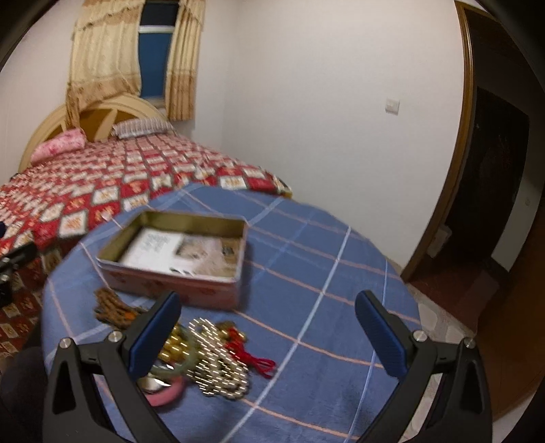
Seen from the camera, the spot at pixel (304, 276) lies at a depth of 0.308 m.
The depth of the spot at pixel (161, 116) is 1.805 m.
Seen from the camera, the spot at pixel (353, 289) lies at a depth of 0.287 m.
